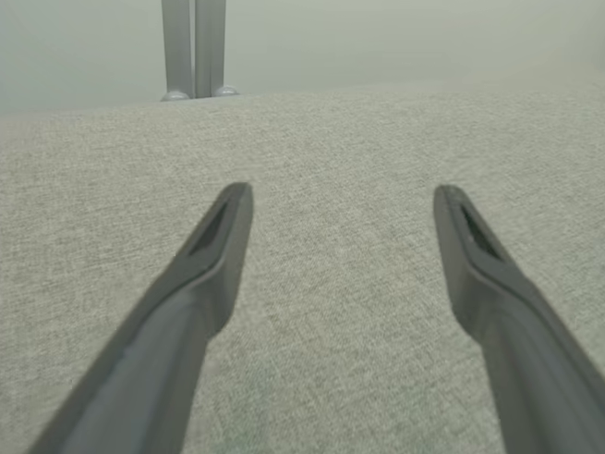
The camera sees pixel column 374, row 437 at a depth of 5in.
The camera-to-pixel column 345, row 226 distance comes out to 8in.
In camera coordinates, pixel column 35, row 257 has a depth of 7in.
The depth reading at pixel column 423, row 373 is 6in.
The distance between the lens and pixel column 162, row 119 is 11in.
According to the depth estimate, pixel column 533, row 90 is 16in from the camera.
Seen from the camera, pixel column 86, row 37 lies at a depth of 20in.
